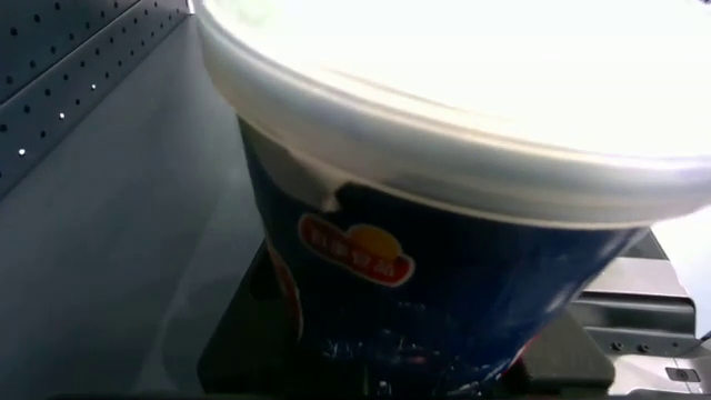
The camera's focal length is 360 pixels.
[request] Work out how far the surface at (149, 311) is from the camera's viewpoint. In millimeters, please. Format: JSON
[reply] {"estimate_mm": 207}
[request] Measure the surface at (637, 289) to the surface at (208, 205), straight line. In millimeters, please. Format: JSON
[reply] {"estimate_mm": 440}
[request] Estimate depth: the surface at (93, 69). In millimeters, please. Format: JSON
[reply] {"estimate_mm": 341}
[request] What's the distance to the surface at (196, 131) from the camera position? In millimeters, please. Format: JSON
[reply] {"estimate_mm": 315}
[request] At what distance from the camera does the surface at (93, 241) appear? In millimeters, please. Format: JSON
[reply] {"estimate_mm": 234}
